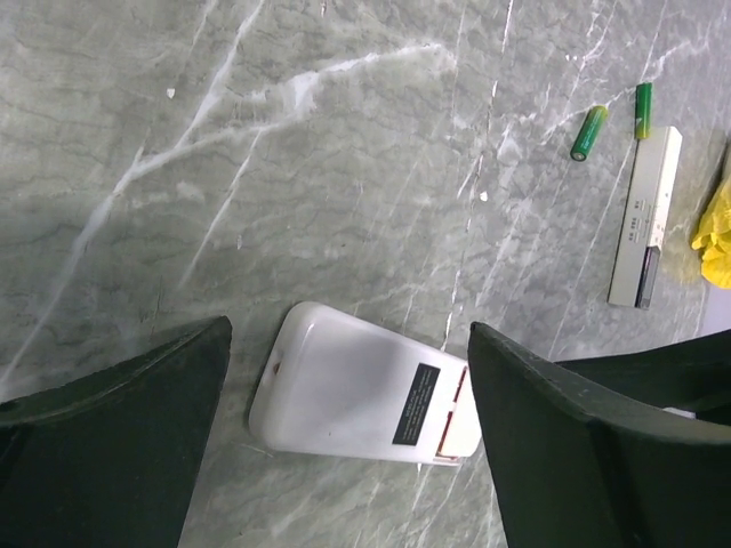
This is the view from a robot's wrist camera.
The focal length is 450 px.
Question: Distance from the end of the fingers to the dark label @ (427,373), please. Reply in plain English.
Answer: About 0.068 m straight-line.

